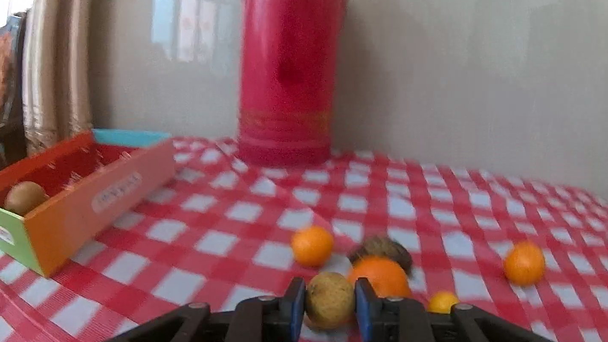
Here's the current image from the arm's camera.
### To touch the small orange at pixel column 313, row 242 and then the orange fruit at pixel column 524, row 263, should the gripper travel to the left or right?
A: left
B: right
B

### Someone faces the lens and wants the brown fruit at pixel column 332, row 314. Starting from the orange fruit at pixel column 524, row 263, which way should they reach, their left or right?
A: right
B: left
A

